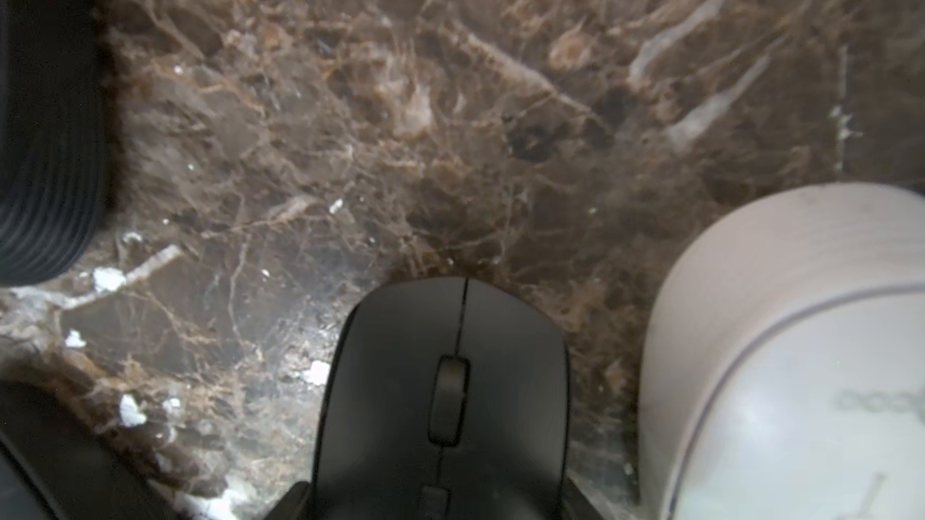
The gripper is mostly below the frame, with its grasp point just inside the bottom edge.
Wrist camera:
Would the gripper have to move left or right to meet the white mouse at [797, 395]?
right
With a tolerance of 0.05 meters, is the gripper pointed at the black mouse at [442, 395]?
Yes
